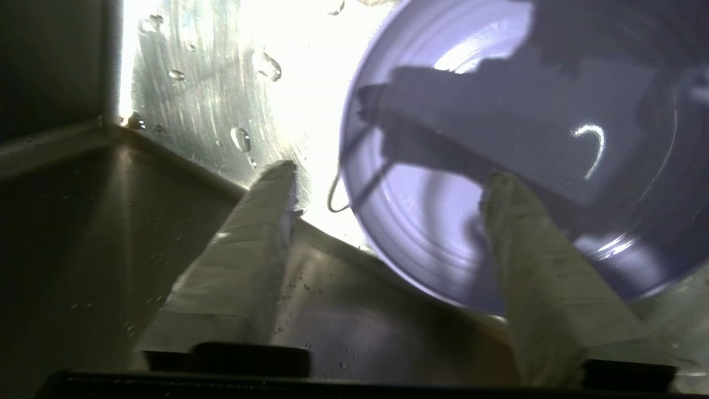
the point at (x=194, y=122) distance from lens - 249 mm.
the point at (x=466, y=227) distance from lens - 222 mm.
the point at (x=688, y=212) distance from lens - 181 mm.
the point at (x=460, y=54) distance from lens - 181 mm.
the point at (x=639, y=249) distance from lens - 196 mm.
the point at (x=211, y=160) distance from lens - 261 mm.
